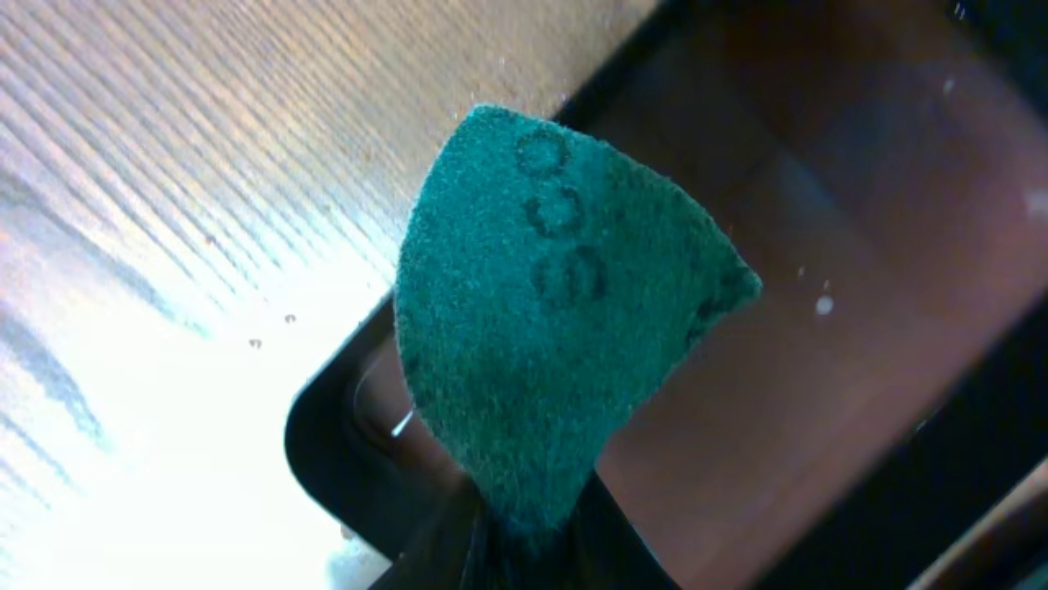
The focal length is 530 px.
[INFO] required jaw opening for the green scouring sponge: 4.6 cm
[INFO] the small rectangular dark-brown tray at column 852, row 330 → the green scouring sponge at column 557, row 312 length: 17.2 cm
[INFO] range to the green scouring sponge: 7.7 cm
